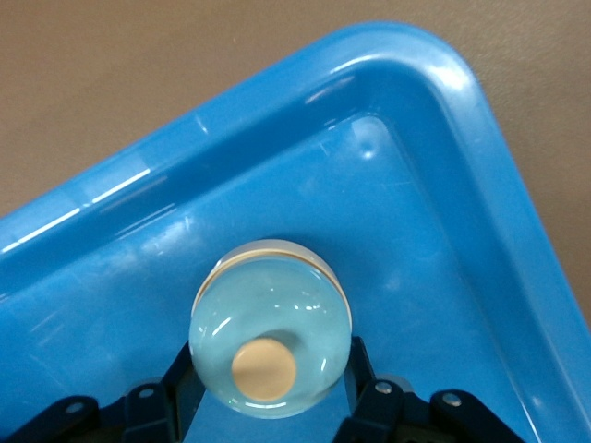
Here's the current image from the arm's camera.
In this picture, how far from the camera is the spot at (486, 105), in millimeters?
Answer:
115 mm
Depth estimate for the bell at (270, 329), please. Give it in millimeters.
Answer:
108 mm
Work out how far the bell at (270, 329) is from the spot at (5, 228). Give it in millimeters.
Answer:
100 mm
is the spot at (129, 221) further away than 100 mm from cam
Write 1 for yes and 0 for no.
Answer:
1
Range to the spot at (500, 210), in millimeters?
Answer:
118 mm
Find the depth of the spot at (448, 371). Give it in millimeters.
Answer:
157 mm
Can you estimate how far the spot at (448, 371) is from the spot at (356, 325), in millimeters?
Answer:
45 mm
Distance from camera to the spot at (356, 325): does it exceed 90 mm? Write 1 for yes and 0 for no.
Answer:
1
